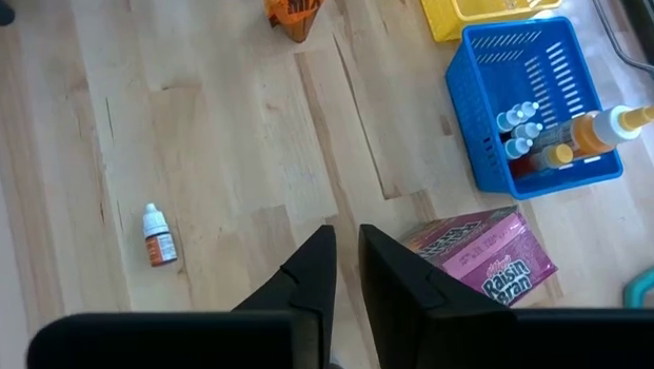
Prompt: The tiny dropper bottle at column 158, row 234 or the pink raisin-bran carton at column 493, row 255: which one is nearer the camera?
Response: pink raisin-bran carton

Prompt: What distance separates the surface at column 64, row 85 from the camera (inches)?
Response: 10.9

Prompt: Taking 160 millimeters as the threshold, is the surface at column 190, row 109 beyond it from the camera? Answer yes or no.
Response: Yes.

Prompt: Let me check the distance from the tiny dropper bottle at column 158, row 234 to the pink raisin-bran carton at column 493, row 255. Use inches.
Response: 8.9

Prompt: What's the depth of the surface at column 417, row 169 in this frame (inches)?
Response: 12.6

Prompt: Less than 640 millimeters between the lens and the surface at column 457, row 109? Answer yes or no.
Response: Yes.

